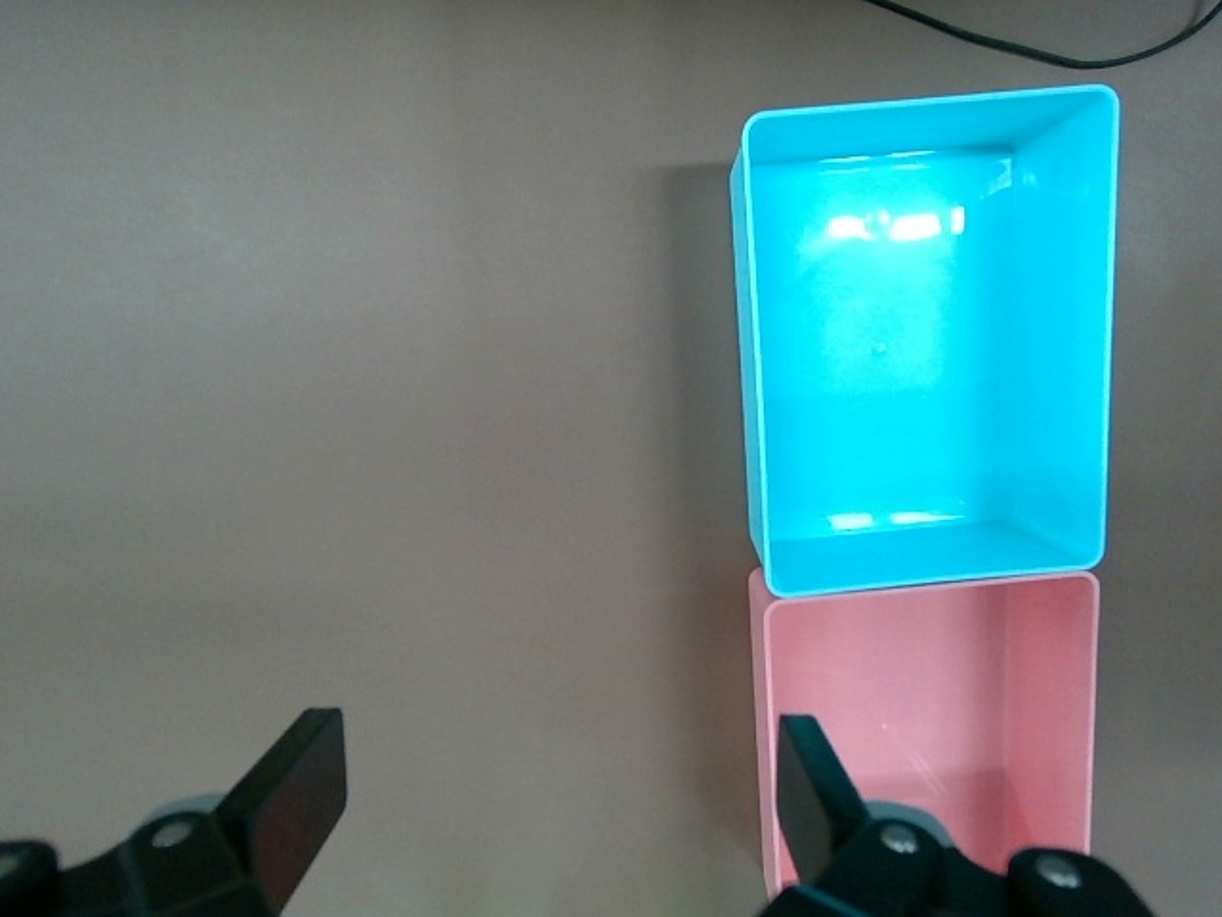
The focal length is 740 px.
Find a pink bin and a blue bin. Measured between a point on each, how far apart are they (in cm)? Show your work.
Pink bin: pixel (948, 692), depth ≈ 63.8 cm
Blue bin: pixel (927, 239), depth ≈ 57.5 cm
Difference in the image plane ≈ 37.7 cm
Depth difference = 63.8 - 57.5 = 6.3 cm
Distance = sqrt(difference in the image plane^2 + depth difference^2) = sqrt(37.7^2 + 6.3^2) = 38.2 cm
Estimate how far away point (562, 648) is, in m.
0.621
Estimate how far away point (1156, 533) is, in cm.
61.8
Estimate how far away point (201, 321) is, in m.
0.569
